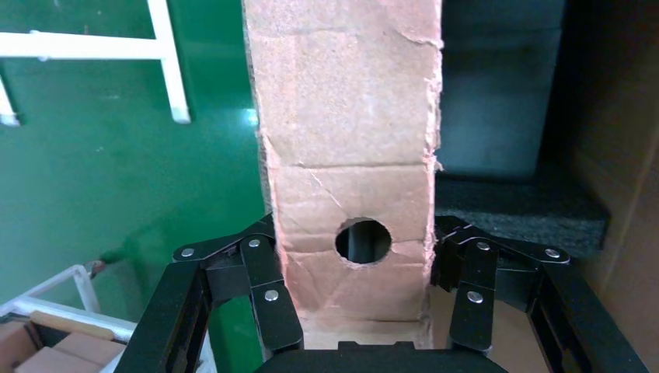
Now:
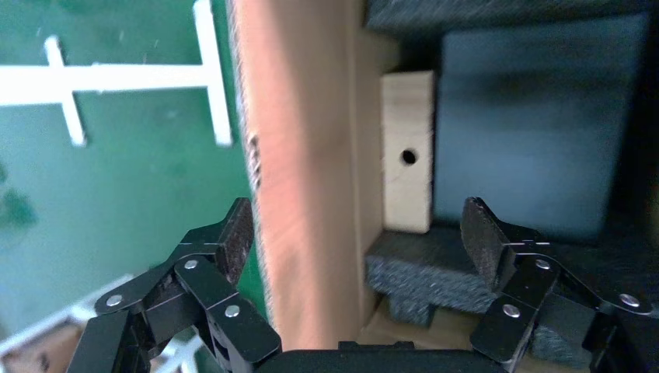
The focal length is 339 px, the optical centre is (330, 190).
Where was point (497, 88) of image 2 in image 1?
[452, 49]
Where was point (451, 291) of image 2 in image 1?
hidden
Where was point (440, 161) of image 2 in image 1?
hidden
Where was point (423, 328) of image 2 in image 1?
hidden
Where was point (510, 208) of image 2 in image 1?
[463, 156]
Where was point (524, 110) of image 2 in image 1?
[474, 68]
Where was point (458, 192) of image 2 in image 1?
hidden
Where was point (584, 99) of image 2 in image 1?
[521, 58]
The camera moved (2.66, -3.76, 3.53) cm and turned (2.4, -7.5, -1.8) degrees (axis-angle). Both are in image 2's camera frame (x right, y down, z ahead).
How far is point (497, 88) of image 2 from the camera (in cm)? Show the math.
Match in image 1: (452, 49)
Lens distortion: small
Without the rotation = (452, 49) rotated by (-2.4, 7.5, 1.8) degrees = (507, 62)
Disparity in y = 62 - 88 = -26 px
Pixels from centre = 62 - 190 = -128 px
Depth = (focal length * move down - pixels from centre * move ahead) / disparity = (339 * (-3.76) - (-128) * 3.53) / (-26) = (-1274.64 - (-451.84)) / (-26) = -822.8 / (-26) = 31.6 cm
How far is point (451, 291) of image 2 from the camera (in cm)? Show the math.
Match in image 1: hidden, so can't triangulate
Estimated depth: about 33.3 cm
